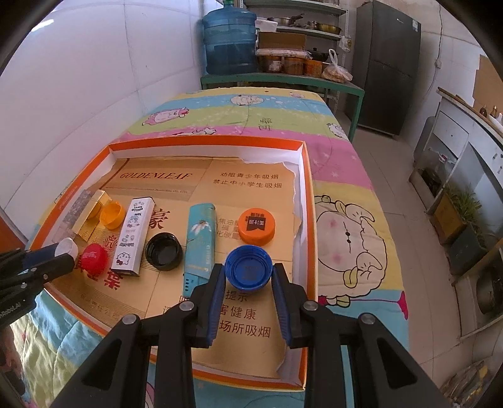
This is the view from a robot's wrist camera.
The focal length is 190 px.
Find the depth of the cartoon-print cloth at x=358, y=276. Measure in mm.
135 millimetres
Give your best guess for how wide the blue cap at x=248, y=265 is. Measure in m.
0.031 metres
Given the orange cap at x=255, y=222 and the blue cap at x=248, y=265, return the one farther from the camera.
the orange cap
